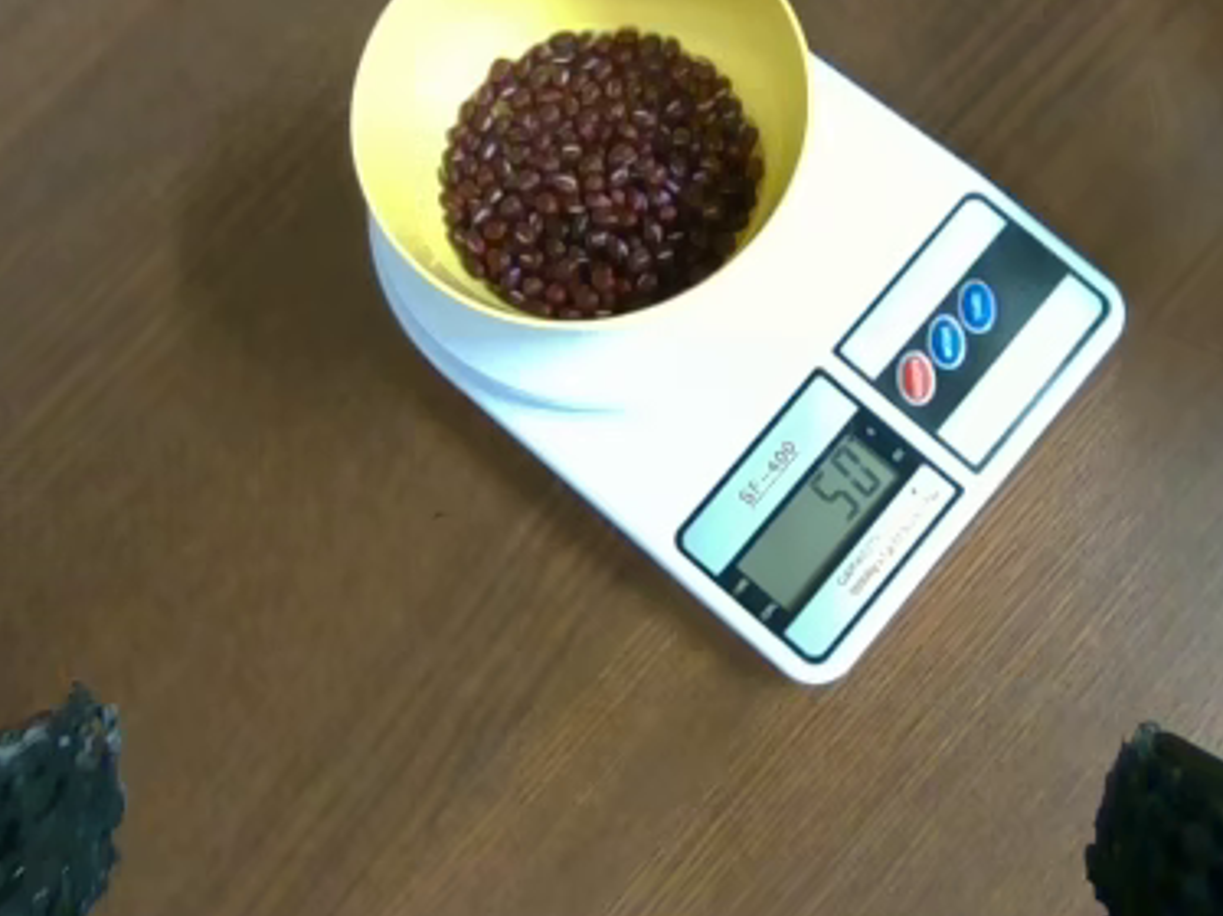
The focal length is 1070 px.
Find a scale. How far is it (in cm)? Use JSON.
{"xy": [796, 440], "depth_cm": 31.1}
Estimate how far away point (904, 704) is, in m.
0.31
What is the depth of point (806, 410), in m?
0.31
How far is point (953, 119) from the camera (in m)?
0.35
